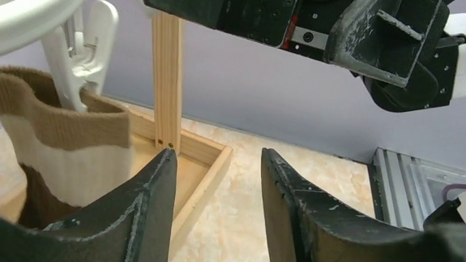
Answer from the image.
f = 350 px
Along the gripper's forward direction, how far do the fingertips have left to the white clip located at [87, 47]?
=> 2.9 cm
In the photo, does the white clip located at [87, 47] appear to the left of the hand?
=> yes
